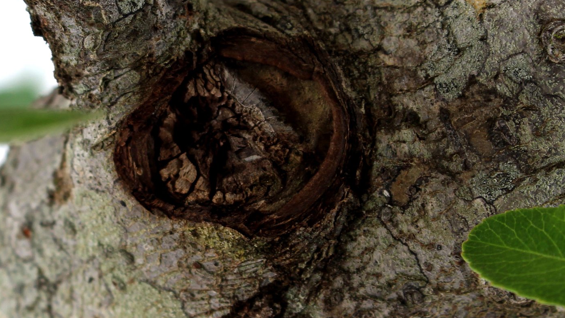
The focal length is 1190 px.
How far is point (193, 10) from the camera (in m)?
0.27
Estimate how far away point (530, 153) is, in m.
0.26
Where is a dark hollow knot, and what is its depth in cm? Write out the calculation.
Position in the image: (241, 136)
Endpoints: (117, 168), (347, 110)
Apparent size = √((347 − 117)² + (168 − 110)²) = 237 px
Real size ≈ 5.3 cm
Distance from the camera = focal length × real size ÷ apparent size = 1190 × 5.3 ÷ 237 = 26.6 cm
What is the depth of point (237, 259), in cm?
27.3
